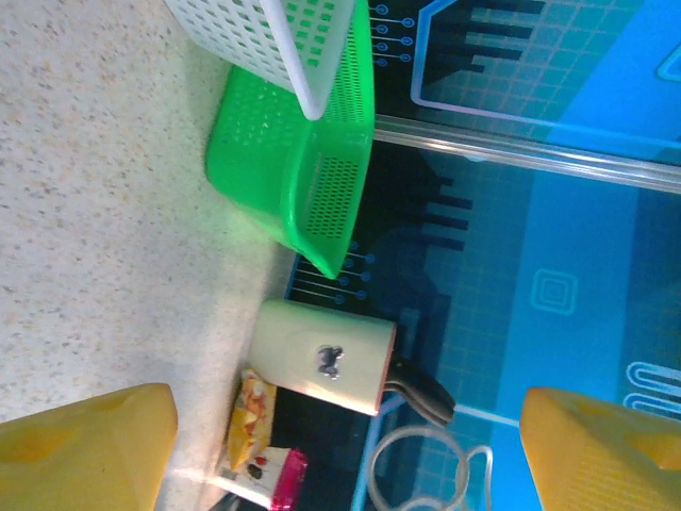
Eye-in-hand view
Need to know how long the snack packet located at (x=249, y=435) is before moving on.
11.4 centimeters

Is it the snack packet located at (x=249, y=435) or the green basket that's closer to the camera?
the green basket

